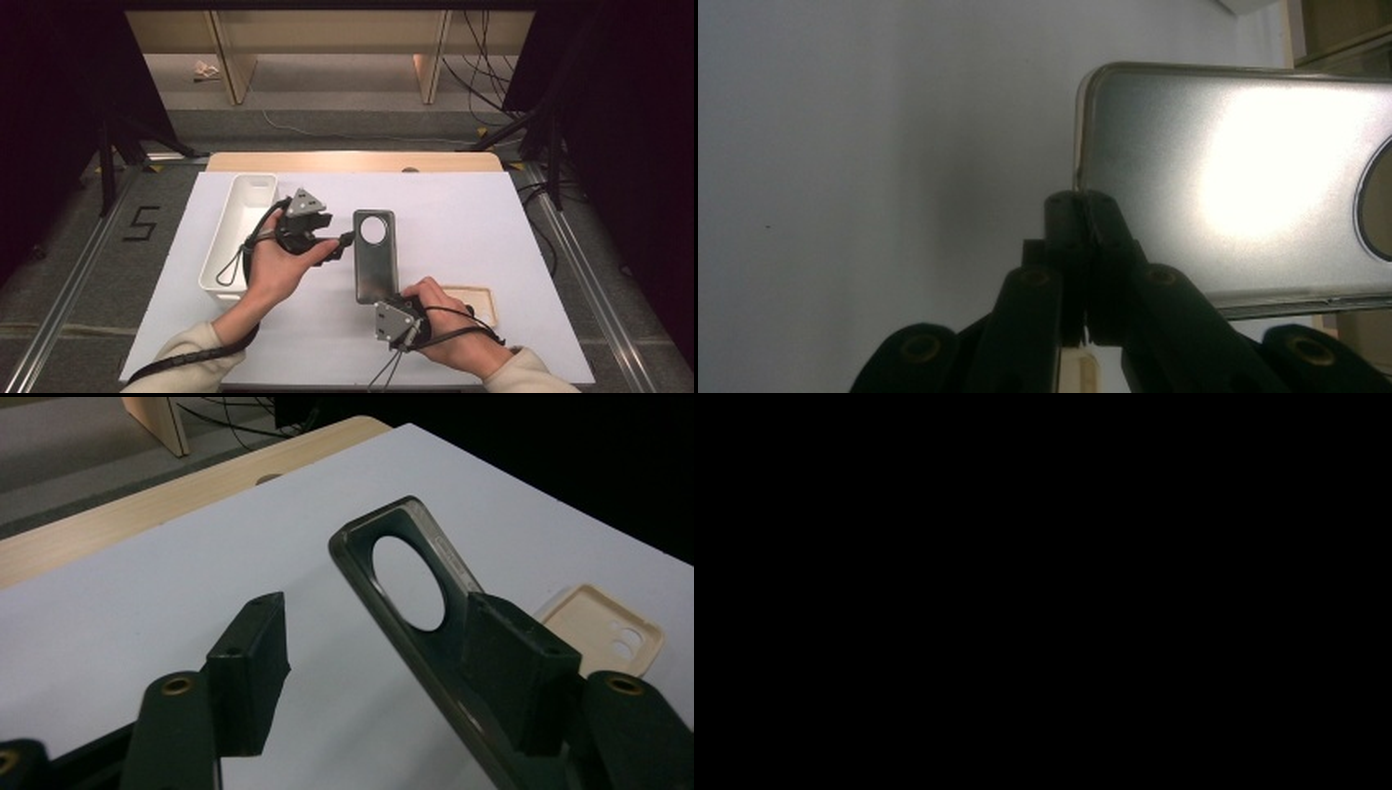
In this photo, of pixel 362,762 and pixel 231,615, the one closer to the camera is pixel 362,762.
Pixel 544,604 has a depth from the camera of 13.1 inches.
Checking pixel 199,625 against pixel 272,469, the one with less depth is pixel 199,625.
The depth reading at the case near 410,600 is 12.8 inches.
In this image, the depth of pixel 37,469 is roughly 57.4 inches.
